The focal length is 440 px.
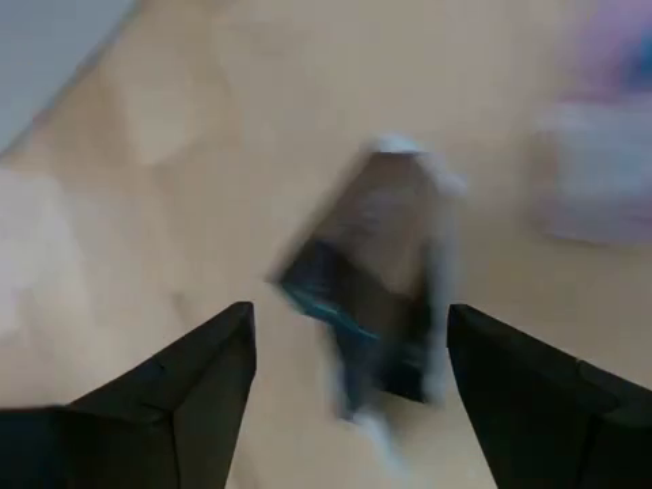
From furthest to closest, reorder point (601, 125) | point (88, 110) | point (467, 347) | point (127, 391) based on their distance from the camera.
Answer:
point (88, 110), point (601, 125), point (467, 347), point (127, 391)

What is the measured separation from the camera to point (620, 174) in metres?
0.12

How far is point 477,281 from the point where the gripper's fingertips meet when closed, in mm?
40

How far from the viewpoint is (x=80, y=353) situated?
17.8 cm

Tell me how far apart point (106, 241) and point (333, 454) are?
0.12 meters

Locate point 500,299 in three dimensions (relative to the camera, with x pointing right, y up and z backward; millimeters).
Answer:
(49, -15, -124)

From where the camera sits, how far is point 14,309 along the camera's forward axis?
19.4 centimetres

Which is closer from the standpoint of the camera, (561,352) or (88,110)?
(561,352)

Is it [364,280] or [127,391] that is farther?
[364,280]

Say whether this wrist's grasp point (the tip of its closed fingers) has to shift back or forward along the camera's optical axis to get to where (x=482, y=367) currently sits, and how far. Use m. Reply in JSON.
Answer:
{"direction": "back", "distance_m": 0.021}

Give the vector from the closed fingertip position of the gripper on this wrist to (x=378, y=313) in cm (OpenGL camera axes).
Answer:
(0.5, 0.3, -0.2)

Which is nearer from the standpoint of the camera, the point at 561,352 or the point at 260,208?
the point at 561,352

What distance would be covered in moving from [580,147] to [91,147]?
0.18 m

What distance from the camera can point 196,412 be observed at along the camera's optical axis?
64mm

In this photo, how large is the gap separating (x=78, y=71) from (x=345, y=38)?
0.390 ft

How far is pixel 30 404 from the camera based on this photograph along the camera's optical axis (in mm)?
187

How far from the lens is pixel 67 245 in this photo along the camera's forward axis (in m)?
0.18

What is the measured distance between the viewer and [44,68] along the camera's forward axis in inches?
6.91

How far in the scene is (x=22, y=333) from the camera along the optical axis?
0.626ft

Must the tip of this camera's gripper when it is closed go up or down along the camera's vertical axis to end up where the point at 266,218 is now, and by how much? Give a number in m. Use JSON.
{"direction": "up", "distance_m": 0.029}

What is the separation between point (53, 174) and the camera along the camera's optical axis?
188mm

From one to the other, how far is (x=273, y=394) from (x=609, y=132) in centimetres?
12.6

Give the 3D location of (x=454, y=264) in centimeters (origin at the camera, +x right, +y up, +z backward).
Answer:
(3.7, -0.6, -12.9)

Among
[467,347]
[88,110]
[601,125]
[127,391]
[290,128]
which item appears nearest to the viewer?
[127,391]

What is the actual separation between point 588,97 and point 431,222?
0.05 metres

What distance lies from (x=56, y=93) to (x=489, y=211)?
182 millimetres

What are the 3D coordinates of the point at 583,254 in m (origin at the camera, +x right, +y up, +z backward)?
(0.069, -0.003, -0.118)
